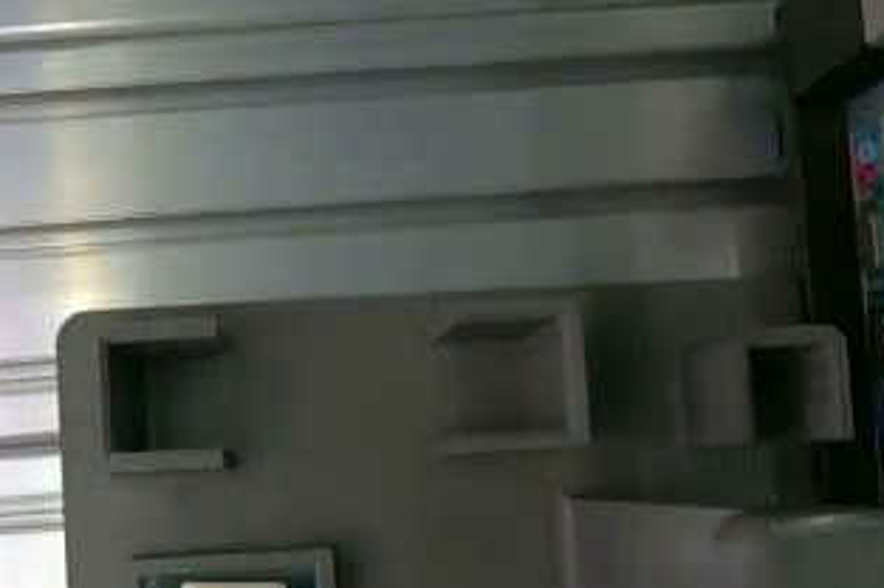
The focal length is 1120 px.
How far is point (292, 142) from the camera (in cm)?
33.0
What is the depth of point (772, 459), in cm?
32.3
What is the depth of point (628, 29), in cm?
33.4
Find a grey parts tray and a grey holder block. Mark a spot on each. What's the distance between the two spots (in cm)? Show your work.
Grey parts tray: at (377, 453), depth ≈ 32.0 cm
Grey holder block: at (763, 383), depth ≈ 31.0 cm
Offset in the image plane ≈ 10.9 cm
Depth offset = 32.0 - 31.0 = 1.0 cm
Straight-line distance = √(offset in the image plane² + depth offset²) = √(10.9² + 1.0²) = 10.9 cm
